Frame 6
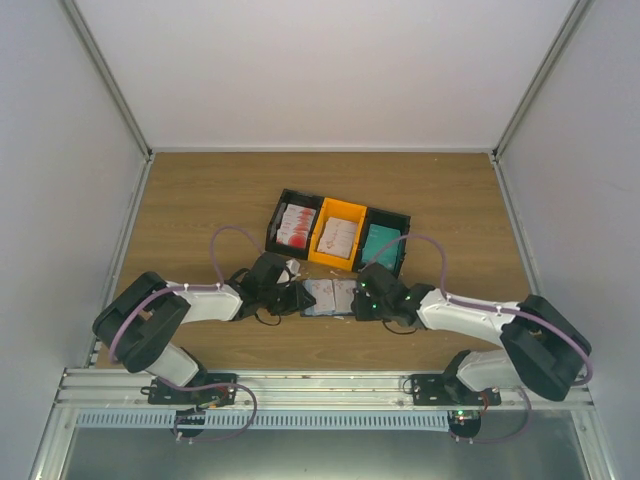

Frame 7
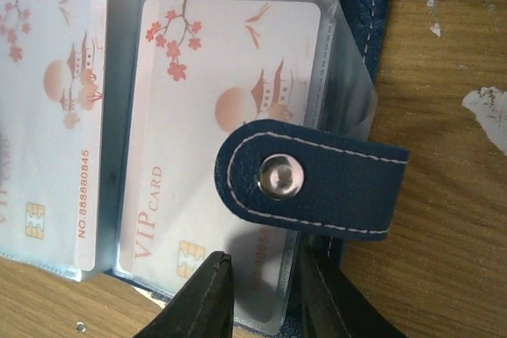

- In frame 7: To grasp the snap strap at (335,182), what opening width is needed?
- 0.022 m
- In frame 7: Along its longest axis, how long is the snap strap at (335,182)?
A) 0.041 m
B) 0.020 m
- A) 0.041 m
